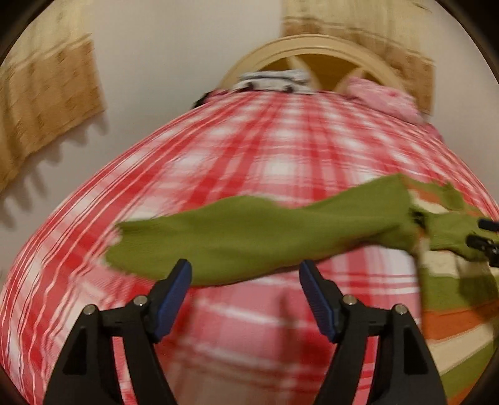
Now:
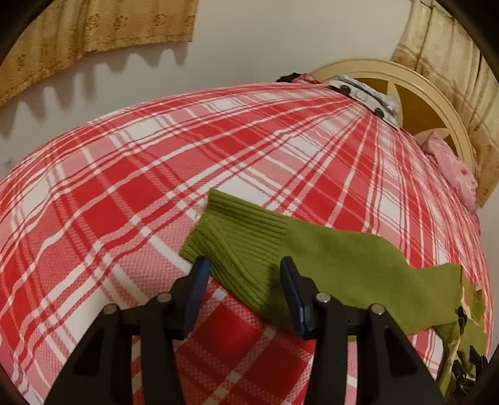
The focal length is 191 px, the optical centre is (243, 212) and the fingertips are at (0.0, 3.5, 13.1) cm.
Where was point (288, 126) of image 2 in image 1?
[178, 153]
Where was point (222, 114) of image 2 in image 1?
[130, 169]
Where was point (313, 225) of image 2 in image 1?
[186, 213]
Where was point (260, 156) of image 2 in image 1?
[156, 185]
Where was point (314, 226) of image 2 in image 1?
[185, 213]
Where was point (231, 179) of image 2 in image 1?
[136, 210]
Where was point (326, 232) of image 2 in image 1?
[189, 213]
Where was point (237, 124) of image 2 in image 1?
[141, 171]
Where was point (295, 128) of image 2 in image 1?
[184, 151]
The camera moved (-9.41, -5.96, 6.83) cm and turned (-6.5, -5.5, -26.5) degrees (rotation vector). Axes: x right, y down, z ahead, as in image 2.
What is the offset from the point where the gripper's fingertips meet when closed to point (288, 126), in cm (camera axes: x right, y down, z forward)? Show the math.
Match in image 1: (178, 153)
Lens distortion: too large to triangulate
Depth: about 28.7 cm
Right of the camera: about 7.5 cm
Down from the camera: about -14.2 cm
From the fingertips = (right, down, depth) - fingertips = (7.5, -14.2, 28.7) - (0.0, 3.5, 13.1) = (7.5, -17.7, 15.6) cm
Between the fingers? no
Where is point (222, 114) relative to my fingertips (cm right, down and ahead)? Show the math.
Match in image 1: (130, 169)
Lens distortion: too large to triangulate
Depth: about 26.4 cm
Right of the camera: about -3.3 cm
Down from the camera: about -15.0 cm
From the fingertips = (right, down, depth) - fingertips = (-3.3, -15.0, 26.4) - (0.0, 3.5, 13.1) = (-3.3, -18.5, 13.3) cm
Between the fingers? no
